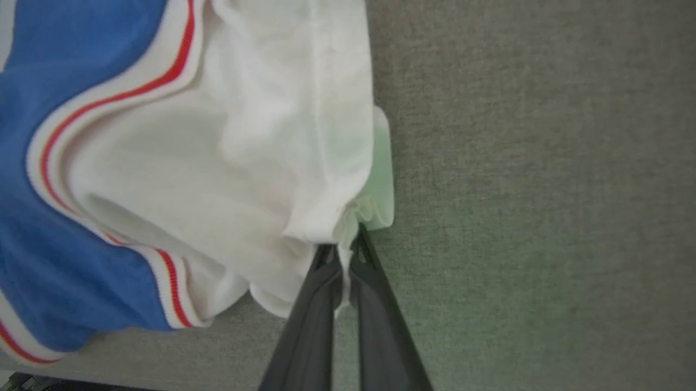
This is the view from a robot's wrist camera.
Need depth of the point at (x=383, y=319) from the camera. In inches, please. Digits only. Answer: 2.4
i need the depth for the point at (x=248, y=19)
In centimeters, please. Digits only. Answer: 8.4
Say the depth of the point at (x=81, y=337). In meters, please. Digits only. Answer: 0.113
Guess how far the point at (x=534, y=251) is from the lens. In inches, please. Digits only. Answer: 3.4
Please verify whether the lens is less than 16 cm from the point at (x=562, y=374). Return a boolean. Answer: True
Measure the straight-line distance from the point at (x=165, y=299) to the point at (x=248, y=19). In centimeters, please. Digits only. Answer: 10.2
